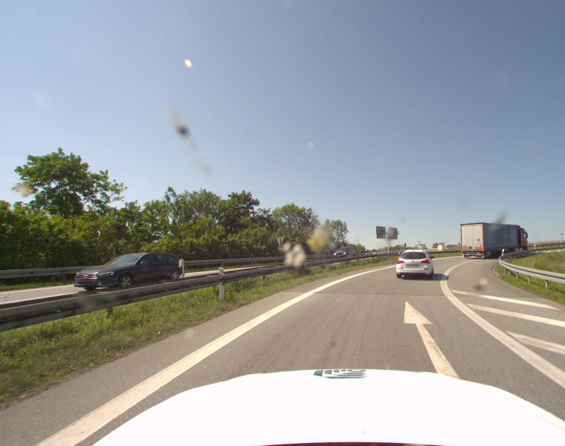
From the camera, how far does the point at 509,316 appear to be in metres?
6.32

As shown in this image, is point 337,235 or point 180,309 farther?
point 337,235

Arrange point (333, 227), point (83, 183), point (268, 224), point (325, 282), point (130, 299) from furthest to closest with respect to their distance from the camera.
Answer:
point (333, 227), point (268, 224), point (83, 183), point (325, 282), point (130, 299)

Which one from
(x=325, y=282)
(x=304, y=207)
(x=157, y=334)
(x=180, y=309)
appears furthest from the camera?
(x=304, y=207)

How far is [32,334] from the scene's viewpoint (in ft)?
20.1

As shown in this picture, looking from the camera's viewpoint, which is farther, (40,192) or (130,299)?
(40,192)

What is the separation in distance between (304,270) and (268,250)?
63.3 ft

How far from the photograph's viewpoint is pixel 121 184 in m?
29.8

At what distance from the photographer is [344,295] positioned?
33.2ft

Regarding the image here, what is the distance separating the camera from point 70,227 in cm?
2135

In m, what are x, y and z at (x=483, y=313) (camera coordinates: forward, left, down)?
(6.84, -4.80, 2.12)

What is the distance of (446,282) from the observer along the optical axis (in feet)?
43.2

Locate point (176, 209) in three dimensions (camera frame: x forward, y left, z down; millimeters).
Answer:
(40465, 11937, -1390)

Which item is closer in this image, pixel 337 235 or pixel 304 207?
pixel 304 207

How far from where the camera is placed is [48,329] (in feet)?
20.4

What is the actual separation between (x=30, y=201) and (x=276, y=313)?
27.3 m

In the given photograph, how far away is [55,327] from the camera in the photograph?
6331mm

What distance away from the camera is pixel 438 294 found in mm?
9873

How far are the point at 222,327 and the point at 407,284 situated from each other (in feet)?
32.4

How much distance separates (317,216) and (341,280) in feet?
133

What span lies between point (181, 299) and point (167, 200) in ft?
88.1

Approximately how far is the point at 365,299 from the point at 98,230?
1763 cm

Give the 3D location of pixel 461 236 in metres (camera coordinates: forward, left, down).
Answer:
(33.15, -20.13, 1.45)
